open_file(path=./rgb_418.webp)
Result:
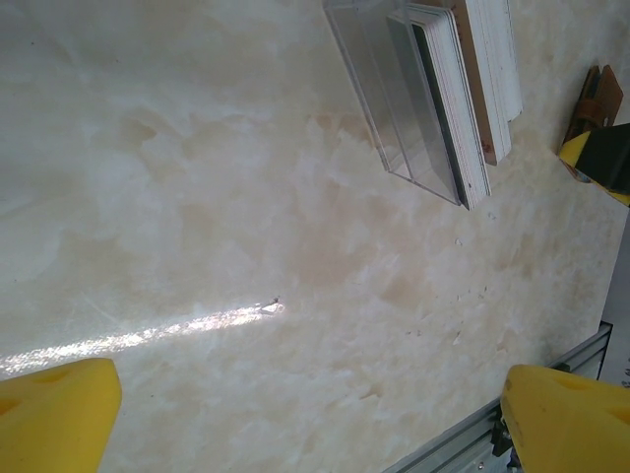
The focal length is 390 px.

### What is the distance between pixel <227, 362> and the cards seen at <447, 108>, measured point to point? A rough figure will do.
16 cm

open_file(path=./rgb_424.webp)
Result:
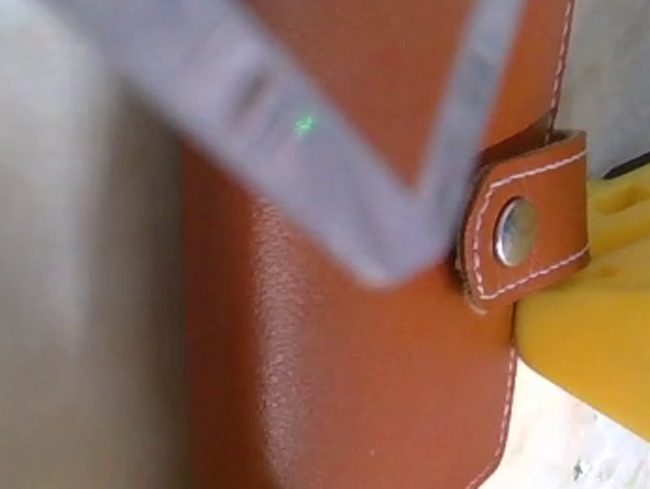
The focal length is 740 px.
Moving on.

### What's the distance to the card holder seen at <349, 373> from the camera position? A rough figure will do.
10 cm

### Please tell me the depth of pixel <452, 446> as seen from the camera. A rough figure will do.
13 cm

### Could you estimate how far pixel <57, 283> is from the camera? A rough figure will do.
8 cm

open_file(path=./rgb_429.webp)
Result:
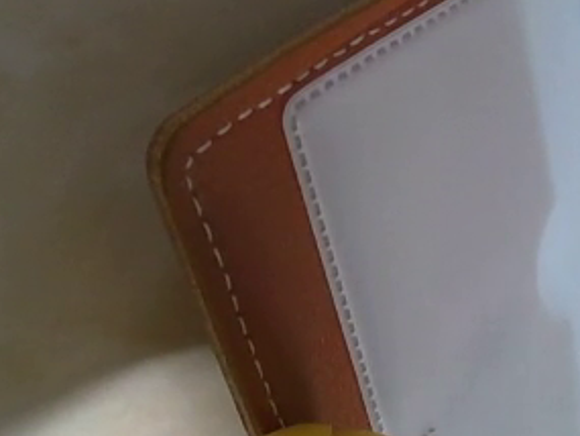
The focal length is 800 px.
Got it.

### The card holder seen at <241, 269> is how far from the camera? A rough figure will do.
9 cm

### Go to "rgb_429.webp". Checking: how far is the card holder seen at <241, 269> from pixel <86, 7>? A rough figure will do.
3 cm

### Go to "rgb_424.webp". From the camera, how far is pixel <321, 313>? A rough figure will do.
9 cm

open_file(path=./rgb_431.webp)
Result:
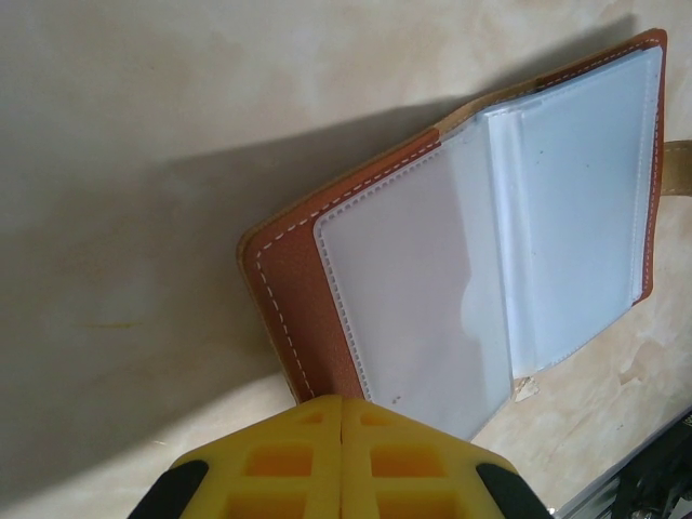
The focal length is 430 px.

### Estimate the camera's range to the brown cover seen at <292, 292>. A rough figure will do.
9 cm

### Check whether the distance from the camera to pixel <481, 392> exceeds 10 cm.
yes

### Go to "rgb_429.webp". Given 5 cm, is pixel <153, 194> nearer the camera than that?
no

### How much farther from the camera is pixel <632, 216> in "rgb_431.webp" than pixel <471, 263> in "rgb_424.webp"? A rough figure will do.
5 cm

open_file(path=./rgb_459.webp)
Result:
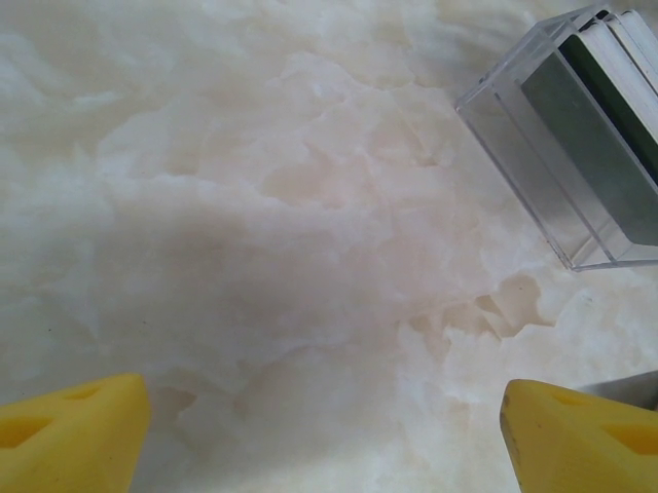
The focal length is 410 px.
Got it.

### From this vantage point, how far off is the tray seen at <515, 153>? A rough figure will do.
21 cm

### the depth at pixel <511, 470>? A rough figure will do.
16 cm

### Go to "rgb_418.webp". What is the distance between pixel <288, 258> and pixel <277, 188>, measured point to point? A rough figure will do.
4 cm

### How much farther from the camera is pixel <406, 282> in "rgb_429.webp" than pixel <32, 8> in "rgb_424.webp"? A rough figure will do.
3 cm

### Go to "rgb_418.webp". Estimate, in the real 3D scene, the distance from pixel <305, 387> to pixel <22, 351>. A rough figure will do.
16 cm

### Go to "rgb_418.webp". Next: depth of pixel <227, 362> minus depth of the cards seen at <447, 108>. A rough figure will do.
5 cm

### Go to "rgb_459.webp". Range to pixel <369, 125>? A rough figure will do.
18 cm

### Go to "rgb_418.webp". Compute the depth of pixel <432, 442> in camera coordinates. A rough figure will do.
37 cm

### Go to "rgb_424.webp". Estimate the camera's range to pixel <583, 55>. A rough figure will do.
15 cm

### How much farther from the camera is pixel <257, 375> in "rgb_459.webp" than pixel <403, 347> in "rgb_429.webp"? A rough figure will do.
3 cm

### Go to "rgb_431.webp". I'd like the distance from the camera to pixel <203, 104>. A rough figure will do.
8 cm

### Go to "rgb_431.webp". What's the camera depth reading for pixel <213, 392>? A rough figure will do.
10 cm

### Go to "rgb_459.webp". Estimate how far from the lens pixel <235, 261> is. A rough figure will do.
15 cm

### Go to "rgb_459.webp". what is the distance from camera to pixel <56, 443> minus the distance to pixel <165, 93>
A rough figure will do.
-9 cm

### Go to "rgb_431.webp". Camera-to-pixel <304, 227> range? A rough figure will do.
9 cm

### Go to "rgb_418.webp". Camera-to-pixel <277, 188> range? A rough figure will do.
20 cm

